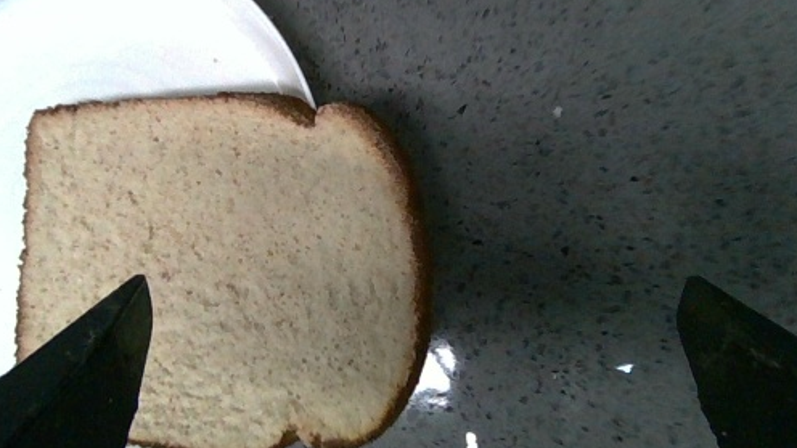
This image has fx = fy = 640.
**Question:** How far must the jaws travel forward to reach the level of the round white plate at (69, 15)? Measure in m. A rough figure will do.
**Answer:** 0.14 meters ahead.

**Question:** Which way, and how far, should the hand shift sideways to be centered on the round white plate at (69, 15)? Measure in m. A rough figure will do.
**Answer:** Close to 0.11 meters left.

